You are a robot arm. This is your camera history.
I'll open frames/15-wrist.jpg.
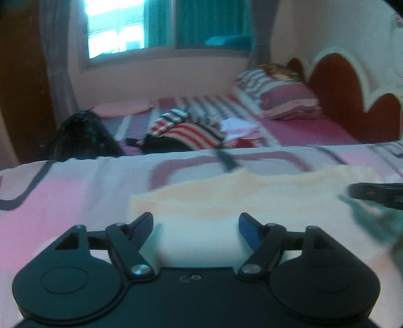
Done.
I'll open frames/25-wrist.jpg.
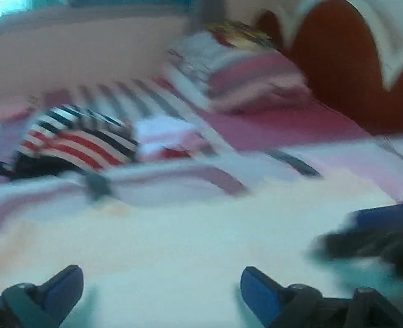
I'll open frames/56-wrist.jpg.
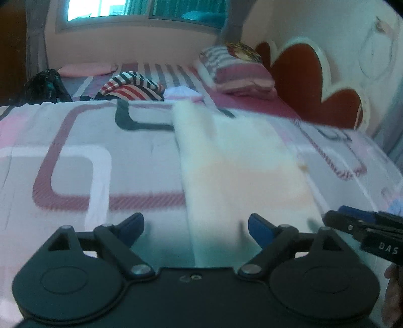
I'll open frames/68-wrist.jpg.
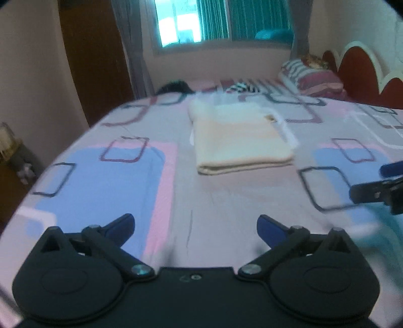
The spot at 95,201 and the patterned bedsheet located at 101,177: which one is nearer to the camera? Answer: spot at 95,201
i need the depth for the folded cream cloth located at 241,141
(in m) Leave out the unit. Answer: 0.29
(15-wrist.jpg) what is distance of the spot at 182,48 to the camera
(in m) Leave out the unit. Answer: 1.44
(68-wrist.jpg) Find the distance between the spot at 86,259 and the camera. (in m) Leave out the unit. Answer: 0.06
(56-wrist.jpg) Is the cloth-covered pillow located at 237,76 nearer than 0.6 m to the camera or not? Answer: nope
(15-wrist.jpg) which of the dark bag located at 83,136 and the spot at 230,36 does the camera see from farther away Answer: spot at 230,36
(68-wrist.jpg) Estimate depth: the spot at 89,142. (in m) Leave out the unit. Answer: 0.44
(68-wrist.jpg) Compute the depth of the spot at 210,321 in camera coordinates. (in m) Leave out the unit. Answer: 0.04
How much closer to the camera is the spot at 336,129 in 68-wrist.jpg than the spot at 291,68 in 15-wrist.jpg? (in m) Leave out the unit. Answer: 1.10
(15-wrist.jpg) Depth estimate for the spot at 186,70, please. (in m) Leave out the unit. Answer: 1.52
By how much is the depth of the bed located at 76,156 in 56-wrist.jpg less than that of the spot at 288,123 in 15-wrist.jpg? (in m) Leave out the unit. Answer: 0.91
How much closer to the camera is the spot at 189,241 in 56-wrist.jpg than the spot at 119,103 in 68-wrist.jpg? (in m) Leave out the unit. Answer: 1.93
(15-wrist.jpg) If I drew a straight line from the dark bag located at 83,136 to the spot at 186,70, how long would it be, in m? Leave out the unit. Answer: 1.27
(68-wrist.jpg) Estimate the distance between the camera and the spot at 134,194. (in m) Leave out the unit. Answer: 0.26
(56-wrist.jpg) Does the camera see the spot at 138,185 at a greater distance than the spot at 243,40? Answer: nope
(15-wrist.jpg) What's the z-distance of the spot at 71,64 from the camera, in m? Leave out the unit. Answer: 1.21
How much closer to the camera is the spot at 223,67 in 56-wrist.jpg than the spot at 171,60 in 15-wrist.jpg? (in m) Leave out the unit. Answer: 0.25
